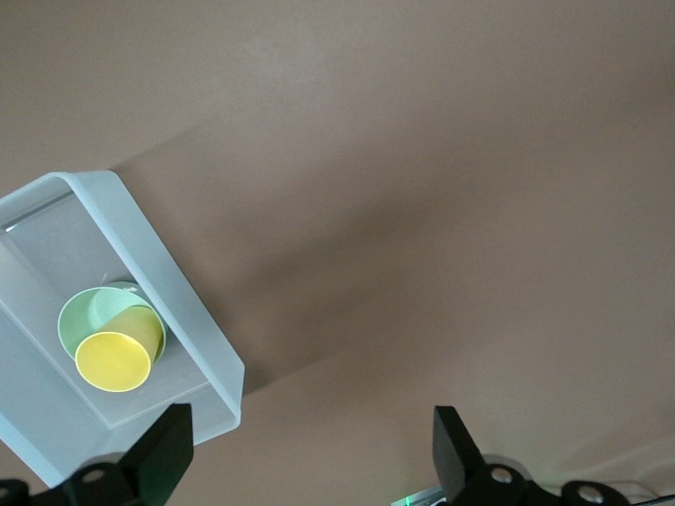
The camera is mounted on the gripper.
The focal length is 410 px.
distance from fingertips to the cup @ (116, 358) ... 36.4cm.
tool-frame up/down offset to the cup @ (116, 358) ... Down by 7.2cm.
